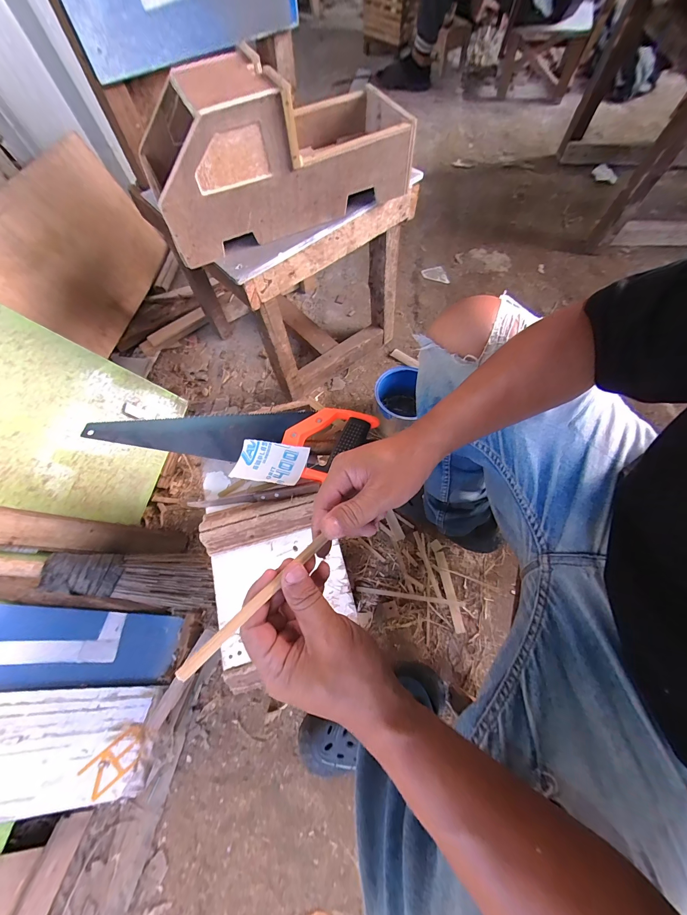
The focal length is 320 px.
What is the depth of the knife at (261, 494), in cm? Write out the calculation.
Edges: (188, 506), (318, 487)
Real size parallel to the image plane ≈ 18.8 cm
Size in the image = sqrt((318 - 188)^2 + (506 - 487)^2) = 131 px
Depth = focal length * real size / size in the image = 320 * 18.8 / 131 = 45.9 cm
